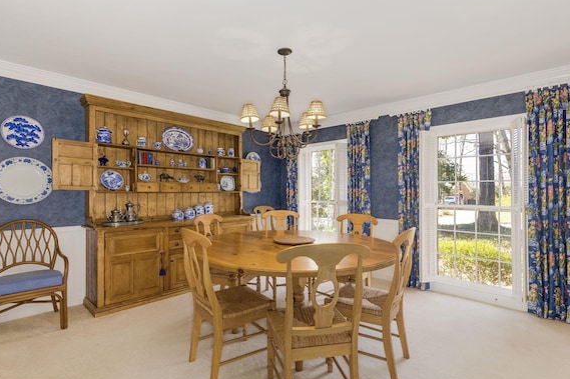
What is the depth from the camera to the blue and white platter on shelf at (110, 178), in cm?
370.9
